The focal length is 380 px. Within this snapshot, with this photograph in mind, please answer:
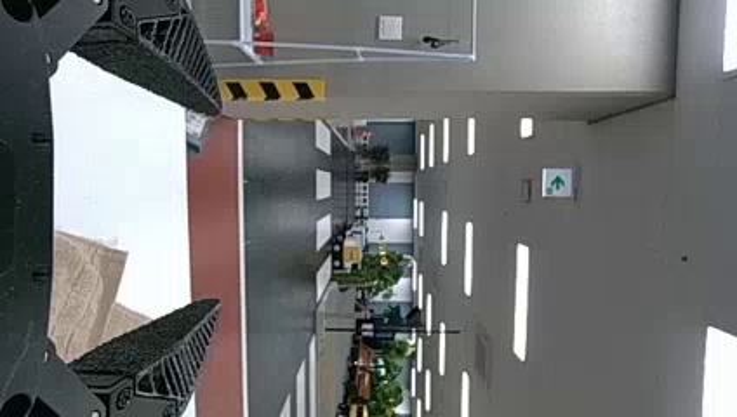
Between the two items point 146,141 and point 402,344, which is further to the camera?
point 402,344

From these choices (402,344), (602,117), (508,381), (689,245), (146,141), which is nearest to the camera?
(146,141)

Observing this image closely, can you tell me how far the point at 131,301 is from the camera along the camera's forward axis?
46.8 centimetres

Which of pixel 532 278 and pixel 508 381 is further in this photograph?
pixel 508 381

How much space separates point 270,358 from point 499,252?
3097 millimetres

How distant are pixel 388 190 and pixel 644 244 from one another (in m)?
9.134

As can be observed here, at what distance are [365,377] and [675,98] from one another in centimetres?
1058.7

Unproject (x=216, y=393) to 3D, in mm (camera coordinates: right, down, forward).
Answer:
(-1070, 1313, 2626)

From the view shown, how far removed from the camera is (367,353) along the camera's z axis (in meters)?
12.378

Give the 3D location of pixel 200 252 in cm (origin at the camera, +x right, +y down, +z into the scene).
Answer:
(-107.1, 29.3, 239.4)

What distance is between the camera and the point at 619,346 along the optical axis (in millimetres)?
2451

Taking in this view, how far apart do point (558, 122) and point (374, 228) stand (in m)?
8.340

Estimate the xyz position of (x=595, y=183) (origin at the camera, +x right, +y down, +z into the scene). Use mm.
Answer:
(1661, -174, 2741)

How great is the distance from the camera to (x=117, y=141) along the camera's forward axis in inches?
17.49

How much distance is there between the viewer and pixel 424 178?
1016.4 cm

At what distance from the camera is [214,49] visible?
2.043m

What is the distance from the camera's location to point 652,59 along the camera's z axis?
198.8 cm

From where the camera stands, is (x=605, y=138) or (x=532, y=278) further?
(x=532, y=278)

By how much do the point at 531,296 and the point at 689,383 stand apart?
1.998 metres

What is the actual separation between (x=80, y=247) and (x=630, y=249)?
278.0 cm

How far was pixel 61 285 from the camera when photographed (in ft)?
1.150

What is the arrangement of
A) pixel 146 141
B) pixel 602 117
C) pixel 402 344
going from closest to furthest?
pixel 146 141 < pixel 602 117 < pixel 402 344

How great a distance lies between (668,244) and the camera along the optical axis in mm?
2046
